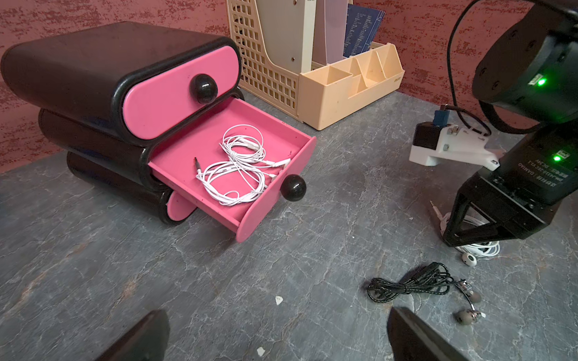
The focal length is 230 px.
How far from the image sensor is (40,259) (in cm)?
26.9

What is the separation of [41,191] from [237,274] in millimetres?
352

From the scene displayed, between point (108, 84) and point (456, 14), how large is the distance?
70.7cm

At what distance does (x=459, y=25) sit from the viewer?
1.849 ft

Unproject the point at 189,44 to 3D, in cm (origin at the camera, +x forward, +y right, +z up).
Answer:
(26.7, -11.5, 14.7)

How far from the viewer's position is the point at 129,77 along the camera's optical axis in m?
0.200

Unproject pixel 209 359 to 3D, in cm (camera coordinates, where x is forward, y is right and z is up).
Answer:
(20.9, -7.4, -15.7)

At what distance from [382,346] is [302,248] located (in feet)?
0.408

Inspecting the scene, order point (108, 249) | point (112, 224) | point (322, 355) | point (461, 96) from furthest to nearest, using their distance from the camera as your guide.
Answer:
point (461, 96) → point (112, 224) → point (108, 249) → point (322, 355)

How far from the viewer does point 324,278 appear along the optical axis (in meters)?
0.270

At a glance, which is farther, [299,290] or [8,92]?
[8,92]

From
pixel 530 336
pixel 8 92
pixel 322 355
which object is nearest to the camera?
pixel 322 355

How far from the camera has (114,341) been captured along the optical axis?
21.4cm

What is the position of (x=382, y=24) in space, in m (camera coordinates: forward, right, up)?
(0.677, 0.262, 0.408)

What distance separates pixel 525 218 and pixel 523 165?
0.152 ft

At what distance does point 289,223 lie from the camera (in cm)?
32.6

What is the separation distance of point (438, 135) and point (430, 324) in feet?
0.636

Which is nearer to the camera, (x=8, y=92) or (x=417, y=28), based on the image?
(x=8, y=92)

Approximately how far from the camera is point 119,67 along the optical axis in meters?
0.212

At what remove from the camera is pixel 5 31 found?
1.103 ft

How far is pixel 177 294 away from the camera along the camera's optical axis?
0.249 metres

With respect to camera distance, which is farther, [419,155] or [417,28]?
[417,28]

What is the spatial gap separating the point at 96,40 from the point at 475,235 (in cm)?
50.0
